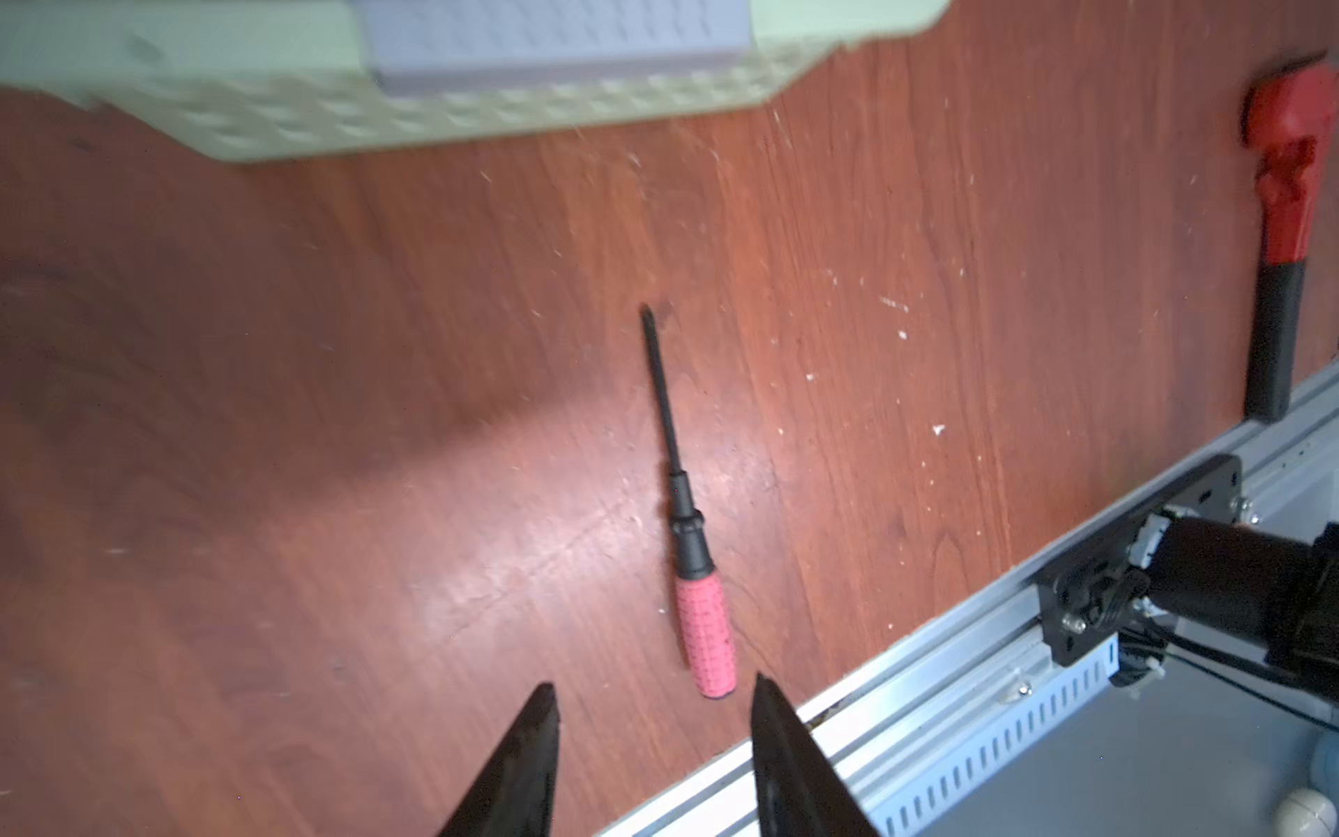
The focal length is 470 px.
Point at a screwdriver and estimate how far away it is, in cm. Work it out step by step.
Position in the image: (699, 594)
Edge pixels: (644, 306), (718, 697)
Apparent size = sqrt((718 - 644)^2 + (697 - 306)^2) = 398 px
Real size: about 16.3 cm
Distance from the camera = focal length * real size / apparent size = 470 * 16.3 / 398 = 19.2 cm
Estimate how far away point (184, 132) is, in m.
0.118
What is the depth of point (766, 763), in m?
0.079
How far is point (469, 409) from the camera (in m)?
0.178
